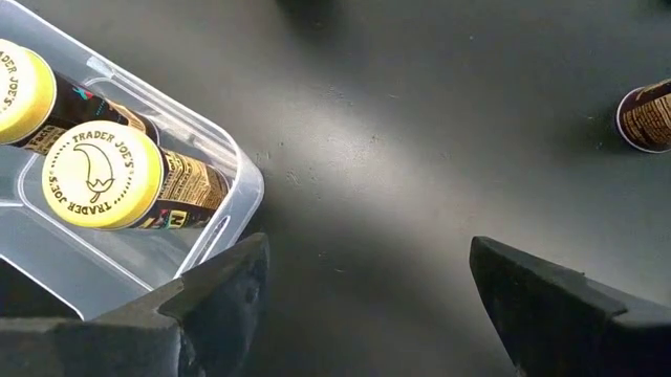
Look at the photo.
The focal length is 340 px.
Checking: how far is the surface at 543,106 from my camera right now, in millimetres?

258 mm.

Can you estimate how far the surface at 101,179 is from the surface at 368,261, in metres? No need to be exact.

0.17 m.

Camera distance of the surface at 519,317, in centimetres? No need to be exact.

8 cm.

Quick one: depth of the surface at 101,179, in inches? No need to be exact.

6 in.

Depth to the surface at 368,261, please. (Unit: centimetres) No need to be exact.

25 cm.

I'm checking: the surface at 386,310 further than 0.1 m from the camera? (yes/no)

Yes.

